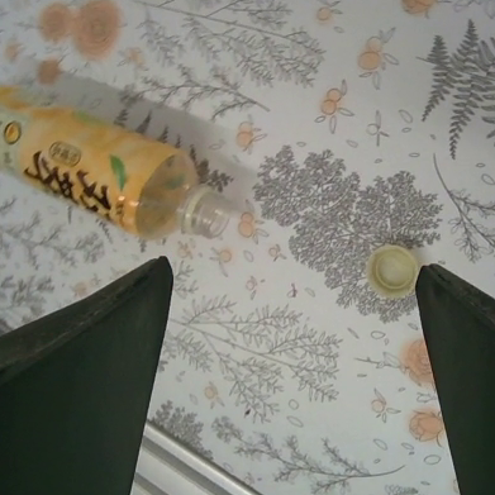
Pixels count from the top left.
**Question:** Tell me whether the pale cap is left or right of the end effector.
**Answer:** right

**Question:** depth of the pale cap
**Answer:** 0.298 metres

